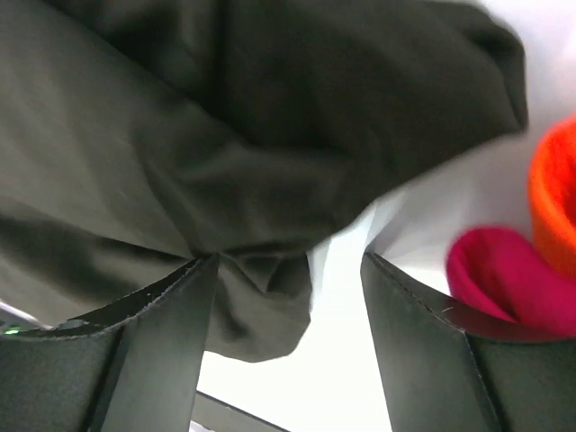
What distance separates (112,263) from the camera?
6.47 inches

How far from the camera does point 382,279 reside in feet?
0.39

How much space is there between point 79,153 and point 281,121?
69 millimetres

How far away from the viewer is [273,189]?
0.11 m

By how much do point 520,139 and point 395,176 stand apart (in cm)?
3.7

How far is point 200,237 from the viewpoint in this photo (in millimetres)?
129

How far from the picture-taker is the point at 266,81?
101 millimetres

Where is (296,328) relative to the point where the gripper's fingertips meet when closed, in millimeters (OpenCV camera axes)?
(4, 43, 42)

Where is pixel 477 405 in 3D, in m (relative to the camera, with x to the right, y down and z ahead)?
(0.033, 0.033, 0.062)

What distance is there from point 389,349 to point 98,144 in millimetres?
114

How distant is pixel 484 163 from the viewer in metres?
0.11

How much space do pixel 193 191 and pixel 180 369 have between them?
5.5 centimetres

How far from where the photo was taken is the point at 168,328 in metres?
0.09

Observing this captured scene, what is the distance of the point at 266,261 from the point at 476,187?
8.1cm

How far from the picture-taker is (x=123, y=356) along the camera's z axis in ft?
0.23

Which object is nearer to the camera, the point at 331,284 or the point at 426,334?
the point at 426,334

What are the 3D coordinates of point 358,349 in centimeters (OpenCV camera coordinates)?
(3.9, 7.6, 20.5)

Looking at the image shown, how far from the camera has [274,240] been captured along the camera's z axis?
0.416 ft

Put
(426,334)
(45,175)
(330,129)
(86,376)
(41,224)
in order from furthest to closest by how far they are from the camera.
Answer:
(41,224) > (45,175) > (330,129) > (426,334) > (86,376)

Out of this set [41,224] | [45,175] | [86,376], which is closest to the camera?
[86,376]

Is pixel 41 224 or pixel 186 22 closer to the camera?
pixel 186 22

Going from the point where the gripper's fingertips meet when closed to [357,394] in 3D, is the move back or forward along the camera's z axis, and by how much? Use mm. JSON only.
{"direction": "forward", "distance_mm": 93}

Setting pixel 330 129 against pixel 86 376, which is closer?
pixel 86 376

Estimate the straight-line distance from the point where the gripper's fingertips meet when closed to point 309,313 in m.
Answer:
0.05

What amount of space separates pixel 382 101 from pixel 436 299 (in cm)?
5.5

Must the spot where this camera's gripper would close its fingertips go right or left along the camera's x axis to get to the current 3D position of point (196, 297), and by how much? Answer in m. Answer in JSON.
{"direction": "left", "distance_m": 0.031}

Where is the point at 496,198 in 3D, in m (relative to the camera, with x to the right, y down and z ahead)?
(0.067, -0.007, 0.114)
